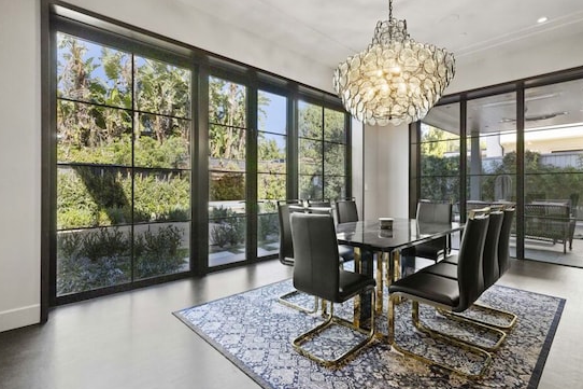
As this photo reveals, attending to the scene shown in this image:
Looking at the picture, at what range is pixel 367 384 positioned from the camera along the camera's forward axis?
68.3 inches

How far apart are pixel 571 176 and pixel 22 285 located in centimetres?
652

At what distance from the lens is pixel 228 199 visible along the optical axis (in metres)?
4.08

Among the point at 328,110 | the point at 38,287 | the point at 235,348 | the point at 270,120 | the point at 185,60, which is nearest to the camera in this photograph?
the point at 235,348

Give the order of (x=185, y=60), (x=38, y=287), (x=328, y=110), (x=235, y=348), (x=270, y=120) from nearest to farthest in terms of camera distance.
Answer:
(x=235, y=348)
(x=38, y=287)
(x=185, y=60)
(x=270, y=120)
(x=328, y=110)

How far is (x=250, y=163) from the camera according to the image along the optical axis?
168 inches

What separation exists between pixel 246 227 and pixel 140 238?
4.59 feet

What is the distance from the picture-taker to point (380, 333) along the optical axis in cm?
233

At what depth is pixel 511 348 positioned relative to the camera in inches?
82.5

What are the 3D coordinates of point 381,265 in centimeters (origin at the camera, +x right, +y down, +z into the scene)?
(75, 59, 249)

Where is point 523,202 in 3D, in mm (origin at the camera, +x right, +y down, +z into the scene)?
(3606, 114, 4606)

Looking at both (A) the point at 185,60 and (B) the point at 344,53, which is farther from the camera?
(B) the point at 344,53

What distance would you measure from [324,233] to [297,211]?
35cm

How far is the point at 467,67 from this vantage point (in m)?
5.01

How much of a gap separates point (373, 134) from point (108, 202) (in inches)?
192

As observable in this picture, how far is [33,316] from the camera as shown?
8.25ft

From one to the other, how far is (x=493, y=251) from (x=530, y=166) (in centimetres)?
331

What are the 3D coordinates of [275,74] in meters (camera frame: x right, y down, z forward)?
(-0.23, -1.76, 4.41)

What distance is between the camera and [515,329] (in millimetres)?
2366

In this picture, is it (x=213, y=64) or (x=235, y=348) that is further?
(x=213, y=64)

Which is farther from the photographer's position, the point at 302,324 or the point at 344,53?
the point at 344,53

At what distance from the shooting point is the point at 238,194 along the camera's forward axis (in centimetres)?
418

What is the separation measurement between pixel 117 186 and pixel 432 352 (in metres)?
3.23
